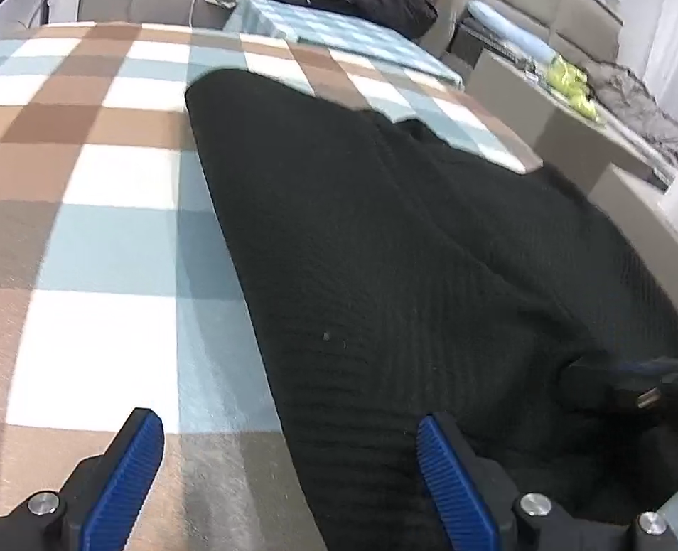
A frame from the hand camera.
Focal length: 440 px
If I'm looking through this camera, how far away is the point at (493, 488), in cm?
Approximately 8.1cm

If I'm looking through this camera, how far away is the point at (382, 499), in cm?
Approximately 14.0cm

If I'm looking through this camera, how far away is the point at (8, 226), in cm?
Approximately 19.8cm

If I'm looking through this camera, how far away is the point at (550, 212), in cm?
Approximately 42.4cm

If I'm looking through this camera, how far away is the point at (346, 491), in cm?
Approximately 14.1cm

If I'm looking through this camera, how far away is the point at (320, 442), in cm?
Approximately 15.2cm

